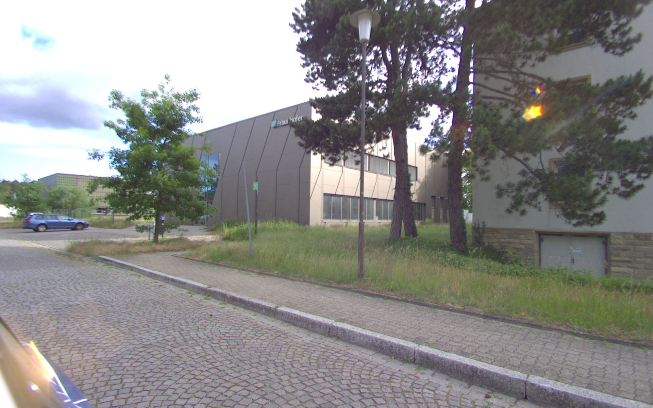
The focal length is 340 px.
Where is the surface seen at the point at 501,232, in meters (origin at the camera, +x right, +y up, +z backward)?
(8.93, -1.42, -16.81)

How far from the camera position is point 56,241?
20.4m

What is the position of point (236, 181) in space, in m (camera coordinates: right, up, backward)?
(-7.99, 1.97, -32.09)

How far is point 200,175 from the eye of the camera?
14.4 meters

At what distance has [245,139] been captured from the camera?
3134 centimetres

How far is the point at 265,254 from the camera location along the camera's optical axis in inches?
373

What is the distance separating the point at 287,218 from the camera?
24221mm

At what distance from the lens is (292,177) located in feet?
88.3

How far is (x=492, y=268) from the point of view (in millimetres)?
8453

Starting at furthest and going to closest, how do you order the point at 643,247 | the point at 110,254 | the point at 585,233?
the point at 585,233, the point at 643,247, the point at 110,254

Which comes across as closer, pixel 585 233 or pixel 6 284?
pixel 6 284

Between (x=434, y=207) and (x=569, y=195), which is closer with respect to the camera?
(x=569, y=195)

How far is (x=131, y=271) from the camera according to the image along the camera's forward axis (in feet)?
30.9

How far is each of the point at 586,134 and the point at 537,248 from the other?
8634 mm

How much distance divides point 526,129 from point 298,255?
6808 millimetres

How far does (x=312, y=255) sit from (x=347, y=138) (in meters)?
3.94

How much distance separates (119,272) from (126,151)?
705 centimetres

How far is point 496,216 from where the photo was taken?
17.0m

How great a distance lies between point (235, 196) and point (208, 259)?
22.6m

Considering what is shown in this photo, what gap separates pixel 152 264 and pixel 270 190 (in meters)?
19.3

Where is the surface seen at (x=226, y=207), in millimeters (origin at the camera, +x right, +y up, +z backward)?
(-9296, -447, -33177)

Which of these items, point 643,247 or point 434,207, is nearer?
point 643,247

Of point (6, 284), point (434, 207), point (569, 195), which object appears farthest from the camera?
point (434, 207)
